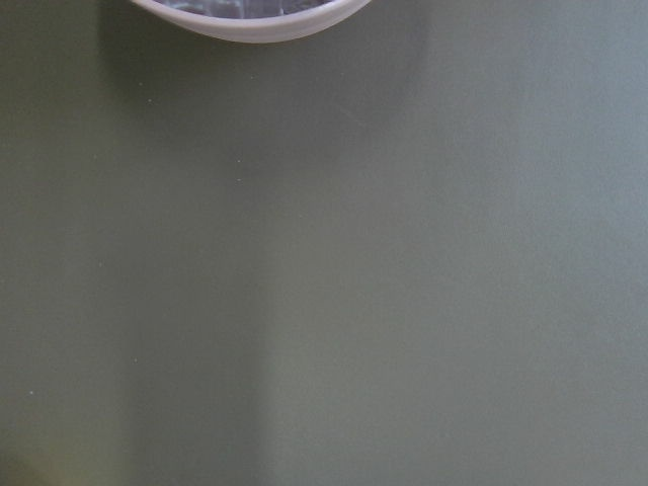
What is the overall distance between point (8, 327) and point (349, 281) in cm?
22.2

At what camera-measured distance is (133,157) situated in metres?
0.29

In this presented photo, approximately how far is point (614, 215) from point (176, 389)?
0.30m

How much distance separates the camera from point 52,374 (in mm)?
303

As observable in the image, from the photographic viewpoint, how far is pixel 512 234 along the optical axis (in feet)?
0.98

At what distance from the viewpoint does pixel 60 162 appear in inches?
11.64

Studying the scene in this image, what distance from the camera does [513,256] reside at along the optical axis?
29.9 cm

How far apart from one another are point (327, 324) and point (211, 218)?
0.331 ft

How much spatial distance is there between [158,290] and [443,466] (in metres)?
0.22

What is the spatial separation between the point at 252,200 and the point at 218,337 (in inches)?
3.58

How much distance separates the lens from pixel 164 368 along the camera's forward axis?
0.30 meters

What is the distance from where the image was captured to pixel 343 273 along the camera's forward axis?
0.30 meters

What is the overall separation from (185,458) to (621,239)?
315mm

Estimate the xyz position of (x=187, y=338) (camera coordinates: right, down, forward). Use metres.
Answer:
(-0.089, 0.063, 0.302)

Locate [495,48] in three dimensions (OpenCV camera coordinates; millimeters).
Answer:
(106, -121, 292)

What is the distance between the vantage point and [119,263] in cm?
29.9

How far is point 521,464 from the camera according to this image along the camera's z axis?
0.31 metres

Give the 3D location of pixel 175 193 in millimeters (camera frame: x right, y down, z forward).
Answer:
(-95, -30, 297)
